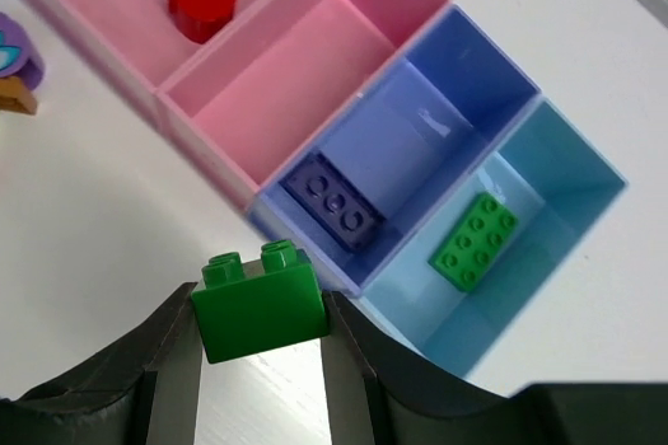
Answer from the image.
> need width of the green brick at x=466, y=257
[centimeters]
The real width of the green brick at x=466, y=257 is roughly 3.3 cm.
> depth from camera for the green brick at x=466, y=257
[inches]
The camera is separated from the green brick at x=466, y=257 by 13.1 in.
